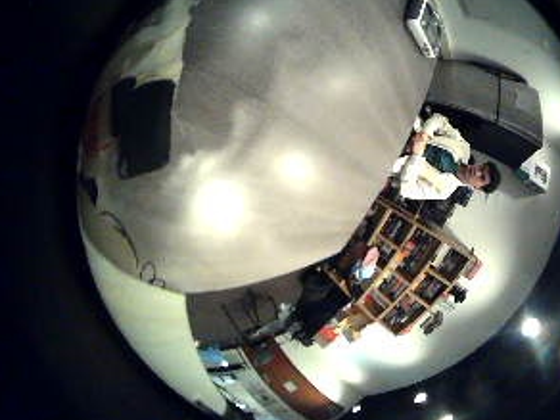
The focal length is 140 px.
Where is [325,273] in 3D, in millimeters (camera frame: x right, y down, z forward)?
(645, 1027, 2168)

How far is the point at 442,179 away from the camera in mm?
469

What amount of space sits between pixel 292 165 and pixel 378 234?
183.9cm

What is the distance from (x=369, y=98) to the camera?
17.5 cm

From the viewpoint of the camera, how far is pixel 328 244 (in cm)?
38.6

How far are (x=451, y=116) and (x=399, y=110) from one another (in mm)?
1432

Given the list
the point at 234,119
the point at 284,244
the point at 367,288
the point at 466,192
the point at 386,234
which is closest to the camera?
the point at 234,119

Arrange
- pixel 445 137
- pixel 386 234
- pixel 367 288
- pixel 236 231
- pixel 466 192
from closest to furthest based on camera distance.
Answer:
pixel 236 231
pixel 445 137
pixel 466 192
pixel 386 234
pixel 367 288

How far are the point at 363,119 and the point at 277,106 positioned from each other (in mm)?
169

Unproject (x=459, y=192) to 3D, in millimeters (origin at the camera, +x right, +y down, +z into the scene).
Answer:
(1706, -76, 665)

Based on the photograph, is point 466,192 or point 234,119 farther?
point 466,192

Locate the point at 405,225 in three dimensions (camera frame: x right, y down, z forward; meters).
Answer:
(1.567, 0.276, 1.390)

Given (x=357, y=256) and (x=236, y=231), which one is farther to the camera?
(x=357, y=256)

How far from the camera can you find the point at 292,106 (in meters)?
0.16

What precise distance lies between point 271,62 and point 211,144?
0.380ft

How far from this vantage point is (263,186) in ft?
0.70

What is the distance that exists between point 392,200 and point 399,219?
0.28 metres

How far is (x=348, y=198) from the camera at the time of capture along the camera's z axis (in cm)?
31.0

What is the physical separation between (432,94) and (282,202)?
1780 mm

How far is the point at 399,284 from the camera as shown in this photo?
51.81 inches

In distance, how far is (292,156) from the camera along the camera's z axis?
20.0 cm

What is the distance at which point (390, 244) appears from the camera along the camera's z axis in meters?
1.40

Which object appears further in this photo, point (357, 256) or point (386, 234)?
point (386, 234)
